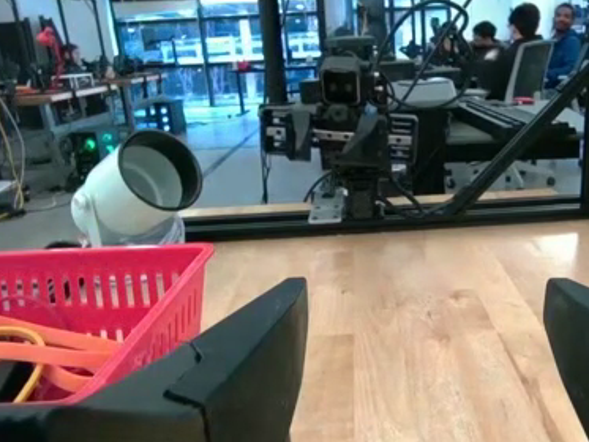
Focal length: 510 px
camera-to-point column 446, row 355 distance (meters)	0.459
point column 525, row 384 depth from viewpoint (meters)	0.406
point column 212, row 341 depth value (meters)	0.078
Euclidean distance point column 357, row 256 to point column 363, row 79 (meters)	0.247
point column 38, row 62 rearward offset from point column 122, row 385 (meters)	4.769
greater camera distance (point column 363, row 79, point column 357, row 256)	point column 357, row 256
